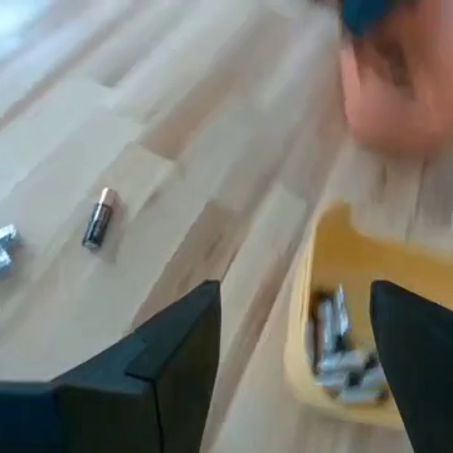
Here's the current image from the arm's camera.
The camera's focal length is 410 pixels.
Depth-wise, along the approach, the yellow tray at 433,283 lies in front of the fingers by 9 inches.
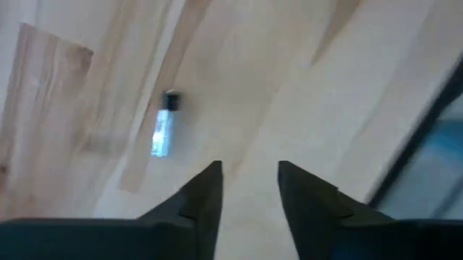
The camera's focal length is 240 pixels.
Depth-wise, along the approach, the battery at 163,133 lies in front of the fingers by 3 inches.
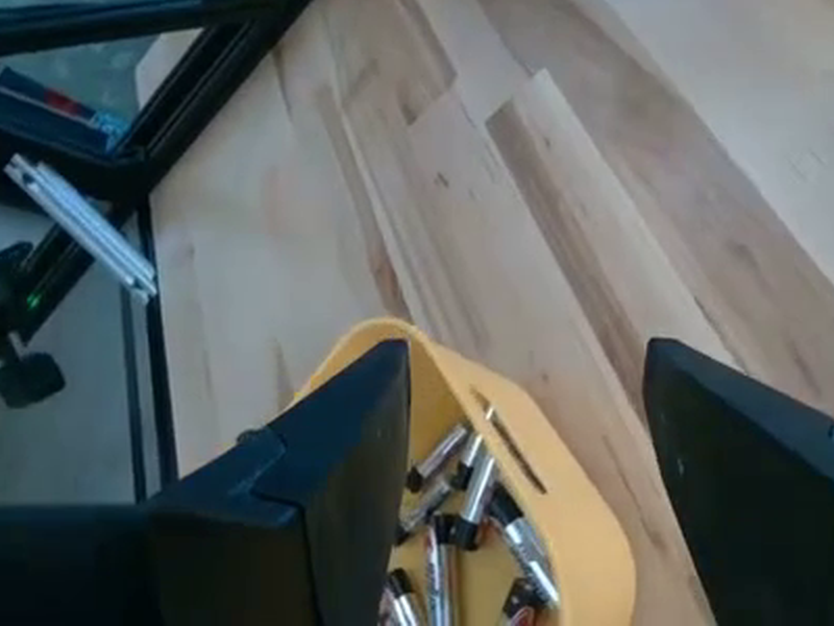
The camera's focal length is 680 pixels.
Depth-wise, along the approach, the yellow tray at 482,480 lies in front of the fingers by 5 inches.
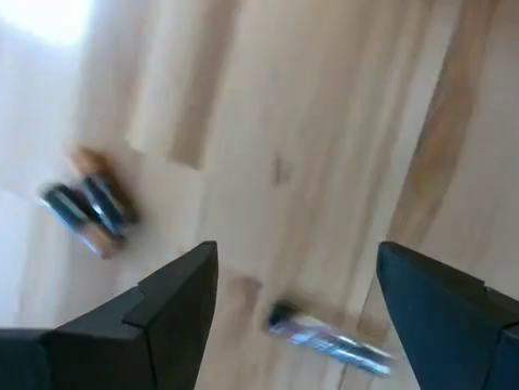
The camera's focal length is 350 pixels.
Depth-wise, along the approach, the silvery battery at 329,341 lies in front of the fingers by 1 inch.
